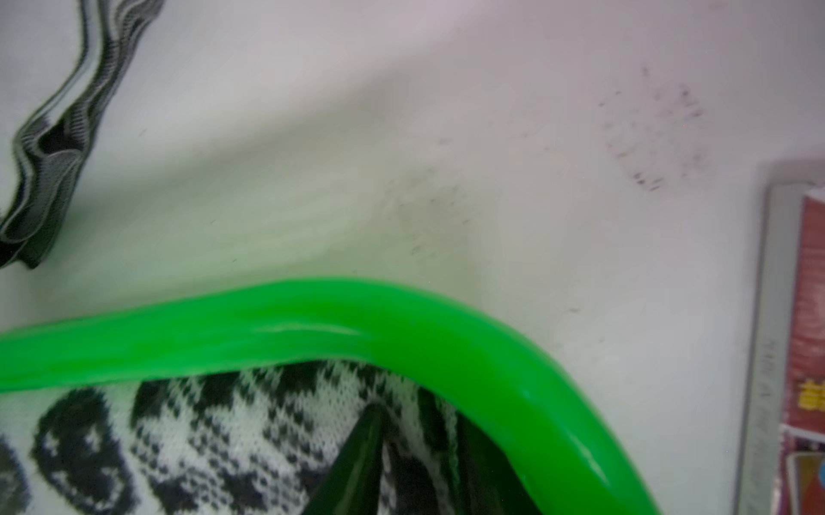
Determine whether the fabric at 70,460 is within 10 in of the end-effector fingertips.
Yes
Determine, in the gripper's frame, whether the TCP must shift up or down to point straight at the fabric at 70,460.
Down
